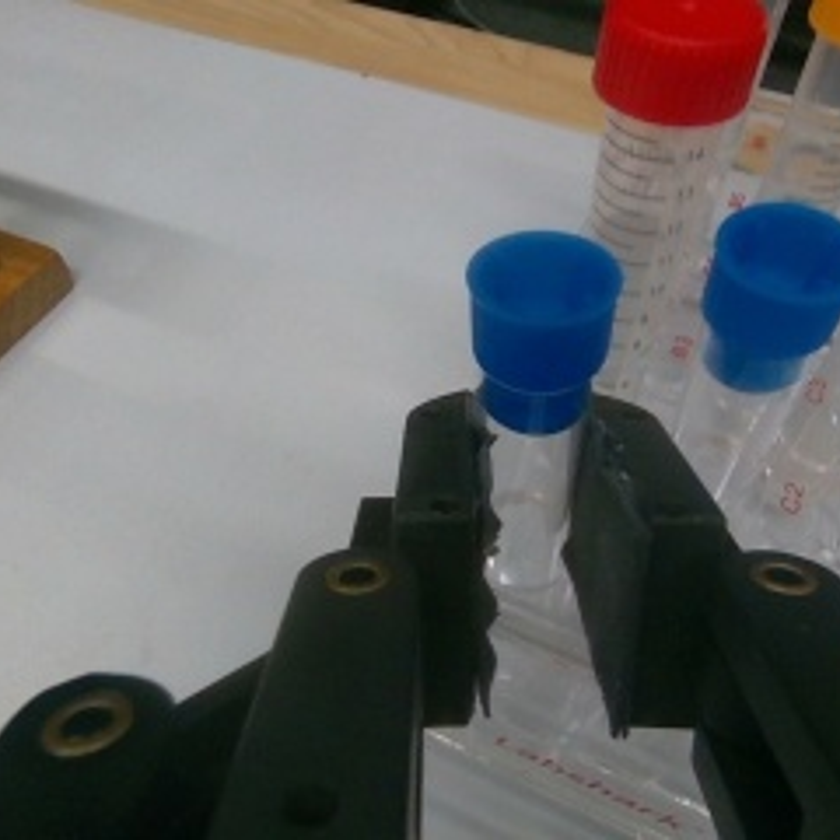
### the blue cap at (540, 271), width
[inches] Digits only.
0.5

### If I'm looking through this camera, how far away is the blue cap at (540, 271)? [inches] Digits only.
2.7

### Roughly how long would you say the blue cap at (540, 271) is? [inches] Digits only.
0.8

